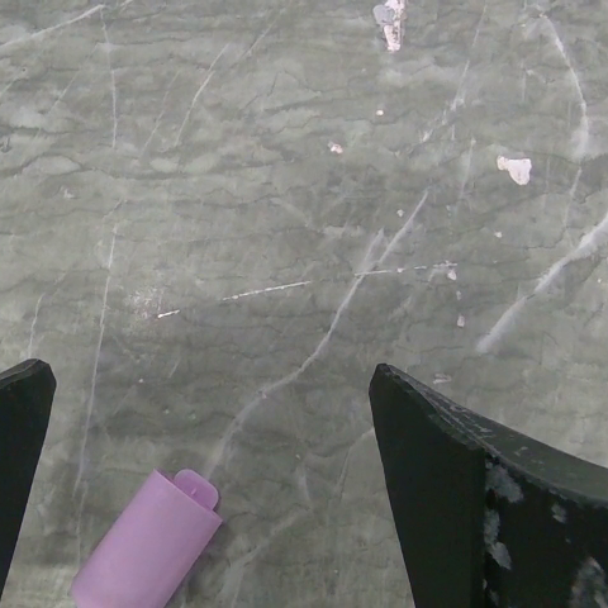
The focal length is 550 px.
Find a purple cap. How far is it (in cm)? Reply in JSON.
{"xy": [132, 575], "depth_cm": 14.0}
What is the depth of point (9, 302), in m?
0.184
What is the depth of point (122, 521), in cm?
14.6
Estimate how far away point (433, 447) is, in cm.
10.2
